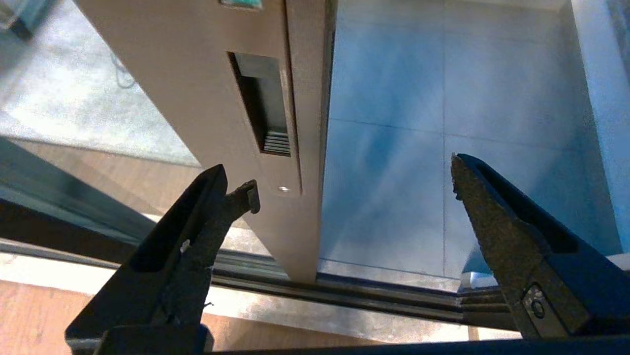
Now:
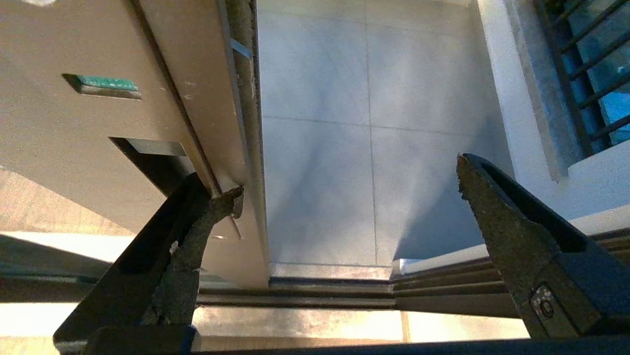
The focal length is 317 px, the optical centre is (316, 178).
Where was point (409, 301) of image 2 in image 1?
[478, 317]
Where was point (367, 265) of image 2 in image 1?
[434, 275]
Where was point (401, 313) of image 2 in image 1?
[469, 329]
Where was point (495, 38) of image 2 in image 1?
[591, 45]
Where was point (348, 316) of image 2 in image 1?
[412, 324]
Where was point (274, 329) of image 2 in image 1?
[337, 327]
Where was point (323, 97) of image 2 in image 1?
[397, 103]
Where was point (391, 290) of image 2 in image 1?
[458, 303]
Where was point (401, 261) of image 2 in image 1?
[472, 274]
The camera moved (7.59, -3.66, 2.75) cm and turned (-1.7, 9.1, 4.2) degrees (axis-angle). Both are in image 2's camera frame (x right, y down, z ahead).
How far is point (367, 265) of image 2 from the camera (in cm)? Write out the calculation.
In image 1: (434, 275)
Lens distortion: small
Without the rotation = (434, 275) rotated by (1.7, -9.1, -4.2) degrees = (385, 254)
Parallax in x = 385 - 367 = 18 px
Pixels from centre = 385 - 316 = 69 px
Depth = (focal length · move right - pixels from centre · move ahead) / parallax = (317 · 7.59 - 69 · 2.75) / 18 = (2406.03 - 189.75) / 18 = 2216.28 / 18 = 123.1 cm
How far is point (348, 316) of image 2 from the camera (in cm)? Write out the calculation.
In image 1: (412, 324)
Lens distortion: small
Without the rotation = (412, 324) rotated by (1.7, -9.1, -4.2) degrees = (368, 302)
Parallax in x = 368 - 348 = 20 px
Pixels from centre = 368 - 316 = 52 px
Depth = (focal length · move right - pixels from centre · move ahead) / parallax = (317 · 7.59 - 52 · 2.75) / 20 = (2406.03 - 143) / 20 = 2263.03 / 20 = 113.2 cm
